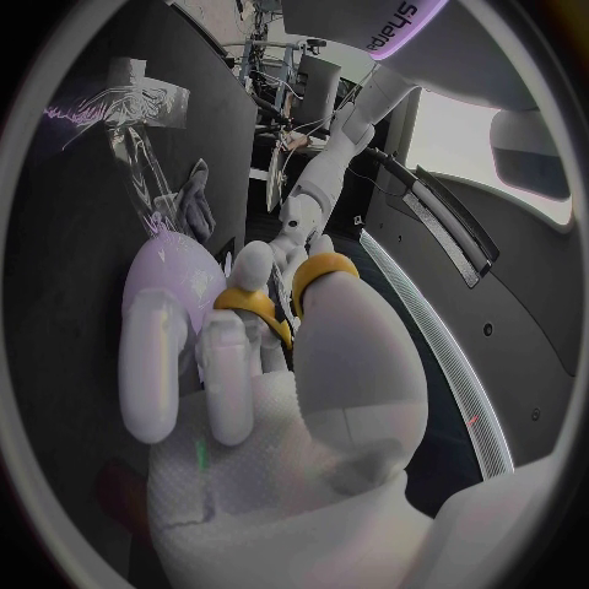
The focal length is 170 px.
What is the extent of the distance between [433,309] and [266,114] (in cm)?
181.6

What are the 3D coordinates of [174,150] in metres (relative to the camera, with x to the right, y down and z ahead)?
(-0.205, -0.202, 0.207)

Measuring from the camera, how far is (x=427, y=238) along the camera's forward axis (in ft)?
4.441

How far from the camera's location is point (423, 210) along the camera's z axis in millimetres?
453

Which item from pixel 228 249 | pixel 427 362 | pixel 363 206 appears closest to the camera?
pixel 228 249

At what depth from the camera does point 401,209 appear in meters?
1.769

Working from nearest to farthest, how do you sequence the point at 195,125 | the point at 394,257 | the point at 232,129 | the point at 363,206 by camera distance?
the point at 195,125 → the point at 232,129 → the point at 394,257 → the point at 363,206

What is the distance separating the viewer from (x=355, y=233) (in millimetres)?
2964

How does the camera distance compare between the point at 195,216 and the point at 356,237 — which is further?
the point at 356,237

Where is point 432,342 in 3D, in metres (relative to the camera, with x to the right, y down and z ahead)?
(1.322, 0.376, 1.182)

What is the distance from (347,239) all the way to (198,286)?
10.271ft

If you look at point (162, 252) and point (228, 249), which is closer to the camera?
point (162, 252)

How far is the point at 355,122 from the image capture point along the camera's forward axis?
1.121 feet

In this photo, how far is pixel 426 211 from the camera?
447 mm

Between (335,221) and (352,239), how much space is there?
47.3cm

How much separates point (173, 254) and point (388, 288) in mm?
2180

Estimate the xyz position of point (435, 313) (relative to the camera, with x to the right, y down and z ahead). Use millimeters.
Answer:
(1344, 155, 1192)

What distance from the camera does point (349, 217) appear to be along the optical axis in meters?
2.837

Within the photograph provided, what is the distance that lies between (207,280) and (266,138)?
180.4cm

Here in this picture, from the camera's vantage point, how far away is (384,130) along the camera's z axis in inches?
80.30

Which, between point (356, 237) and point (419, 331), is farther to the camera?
point (356, 237)

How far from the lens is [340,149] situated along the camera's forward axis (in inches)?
14.60

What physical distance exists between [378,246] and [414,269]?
2.798ft
